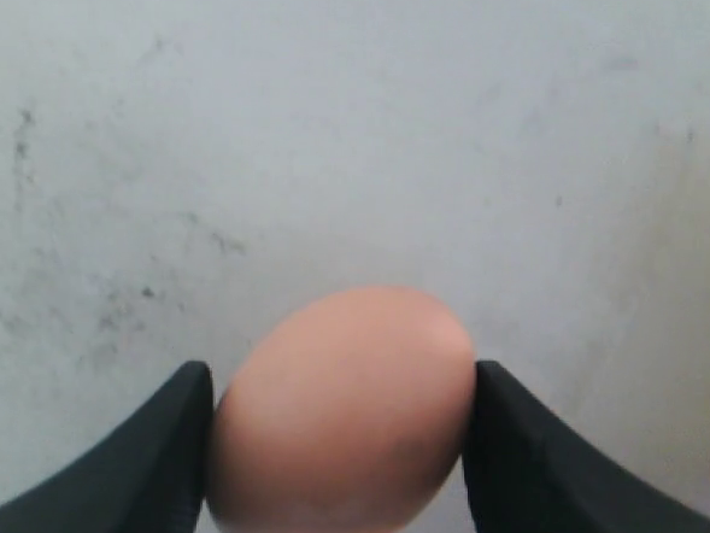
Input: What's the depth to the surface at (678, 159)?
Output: 6.2 inches
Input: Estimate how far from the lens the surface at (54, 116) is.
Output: 5.6 inches
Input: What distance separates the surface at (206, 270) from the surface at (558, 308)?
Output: 3.5 inches
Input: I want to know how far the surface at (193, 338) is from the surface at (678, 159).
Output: 5.2 inches
